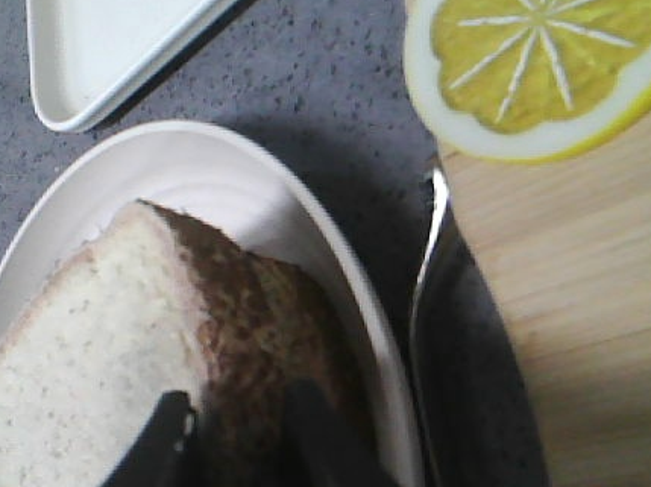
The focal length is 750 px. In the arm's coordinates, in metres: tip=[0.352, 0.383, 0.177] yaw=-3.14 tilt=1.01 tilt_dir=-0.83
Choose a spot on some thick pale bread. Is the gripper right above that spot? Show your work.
Thick pale bread: pixel (161, 308)
Spot straight below the gripper: (382, 447)
Error right in the image ≈ -0.019 m
Error up in the image ≈ 0.025 m
Image right, in the arm's axes = (cos(yaw), sin(yaw)) = (cos(-3.14), sin(-3.14)) = (-1.000, -0.002)
Image up, in the arm's axes = (-sin(yaw), cos(yaw)) = (0.002, -1.000)
Move = error right · image right + error up · image up = -0.019 · (-1.000, -0.002) + 0.025 · (0.002, -1.000) = (0.019, -0.025) m
Goal = tip + move = (0.352, 0.383) + (0.019, -0.025) = (0.371, 0.358) m
Distance to move = √(0.019² + (-0.025)²) = 0.031 m
Lined up (within 0.02 m)? 0.031 ≥ 0.02, so no
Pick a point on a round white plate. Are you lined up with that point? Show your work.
Round white plate: pixel (198, 169)
Spot straight below the gripper: (382, 447)
Error right in the image ≈ -0.066 m
Error up in the image ≈ 0.080 m
Image right, in the arm's axes = (cos(yaw), sin(yaw)) = (cos(-3.14), sin(-3.14)) = (-1.000, -0.002)
Image up, in the arm's axes = (-sin(yaw), cos(yaw)) = (0.002, -1.000)
Move = error right · image right + error up · image up = -0.066 · (-1.000, -0.002) + 0.080 · (0.002, -1.000) = (0.066, -0.080) m
Goal = tip + move = (0.352, 0.383) + (0.066, -0.080) = (0.418, 0.303) m
Distance to move = √(0.066² + (-0.080)²) = 0.104 m
Lined up (within 0.02 m)? 0.104 ≥ 0.02, so no
